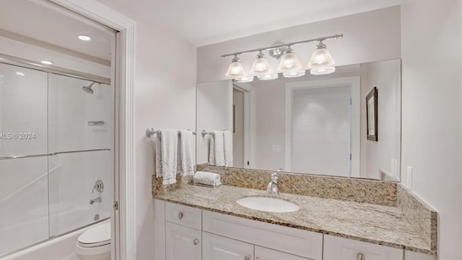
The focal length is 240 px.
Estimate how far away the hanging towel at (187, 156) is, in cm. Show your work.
Edges: (187, 130), (186, 176)
True span ≈ 38.6 cm
Span in pixels = √((187 - 186)² + (176 - 130)²) = 46 px
Distance = focal length × true span / span in pixels = 240 × 38.6 / 46 = 201.4 cm
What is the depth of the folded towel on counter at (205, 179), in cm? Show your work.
Edges: (192, 176), (221, 180)
True span ≈ 25.0 cm
Span in pixels = √((221 - 192)² + (180 - 176)²) = 29 px
Distance = focal length × true span / span in pixels = 240 × 25.0 / 29 = 206.9 cm
